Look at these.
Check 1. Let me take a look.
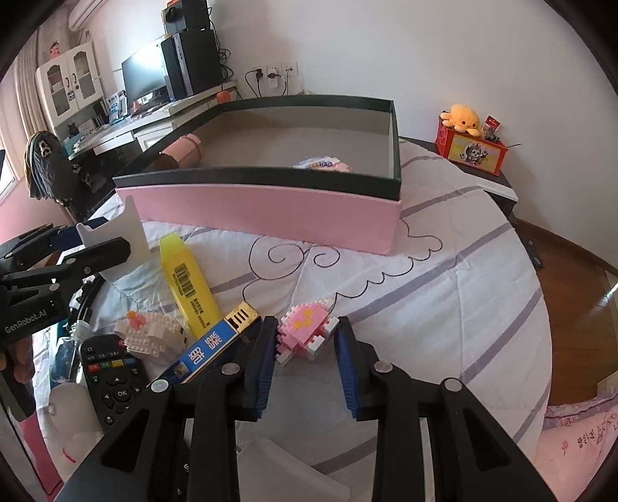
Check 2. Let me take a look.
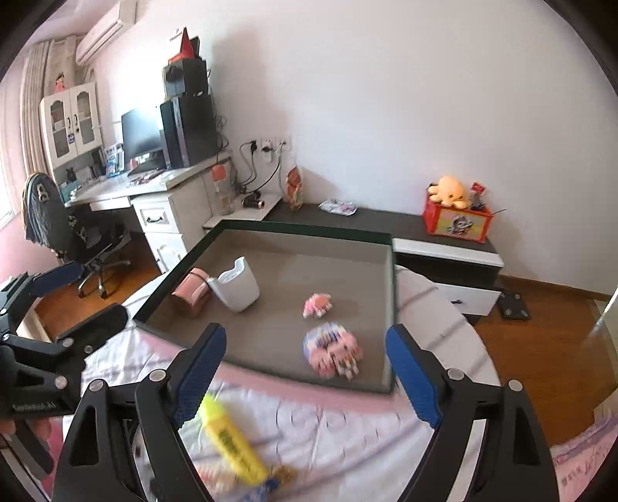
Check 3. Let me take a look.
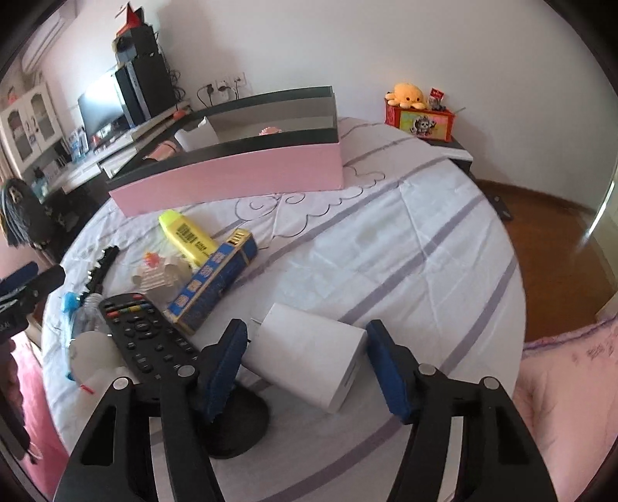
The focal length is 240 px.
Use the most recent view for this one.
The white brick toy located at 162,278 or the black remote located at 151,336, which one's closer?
The black remote located at 151,336 and the white brick toy located at 162,278 differ in depth, and the closer of them is the black remote.

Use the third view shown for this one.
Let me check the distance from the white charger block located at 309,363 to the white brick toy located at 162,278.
In the real scene, the white charger block located at 309,363 and the white brick toy located at 162,278 are separated by 11.2 cm, point to point.

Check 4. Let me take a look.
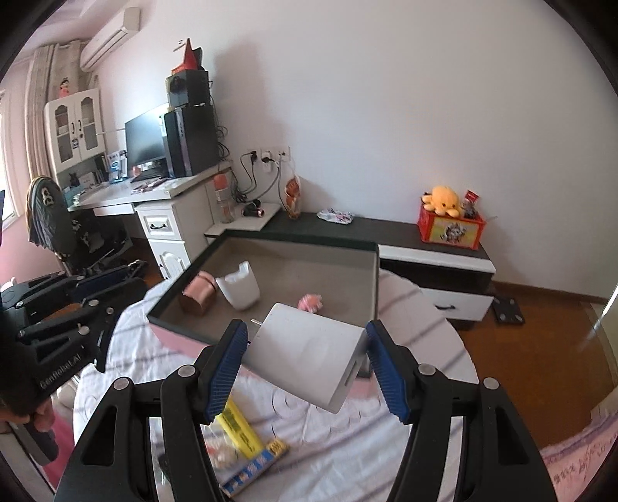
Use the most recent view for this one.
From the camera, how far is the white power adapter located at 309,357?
Seen from the camera, the white power adapter located at 309,357 lies at a depth of 9.5 cm.

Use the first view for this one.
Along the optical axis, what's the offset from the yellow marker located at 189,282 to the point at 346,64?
Along the depth axis, the point at 346,64 lies beyond the yellow marker located at 189,282 by 68.7 cm.

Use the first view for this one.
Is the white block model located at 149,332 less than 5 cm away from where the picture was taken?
No

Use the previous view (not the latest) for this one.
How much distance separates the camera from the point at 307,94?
Relative to the camera, the point at 307,94 sits at a depth of 32.1 cm.

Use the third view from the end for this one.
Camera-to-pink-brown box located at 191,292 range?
The pink-brown box located at 191,292 appears at a camera distance of 27.4 cm.

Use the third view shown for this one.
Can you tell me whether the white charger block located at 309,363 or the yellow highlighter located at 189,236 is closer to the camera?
When the white charger block located at 309,363 and the yellow highlighter located at 189,236 are compared by distance to the camera, the closer is the white charger block.

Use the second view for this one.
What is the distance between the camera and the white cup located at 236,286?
The camera sees the white cup located at 236,286 at a depth of 27.7 cm.

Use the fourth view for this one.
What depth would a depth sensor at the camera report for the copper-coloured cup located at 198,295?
Relative to the camera, the copper-coloured cup located at 198,295 sits at a depth of 31.1 cm.

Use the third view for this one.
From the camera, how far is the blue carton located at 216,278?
The z-distance from the camera to the blue carton located at 216,278 is 14.4 cm.

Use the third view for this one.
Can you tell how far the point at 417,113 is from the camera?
In camera coordinates, the point at 417,113 has a depth of 85.7 cm.

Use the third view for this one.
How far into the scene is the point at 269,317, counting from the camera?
The point at 269,317 appears at a camera distance of 11.5 cm.

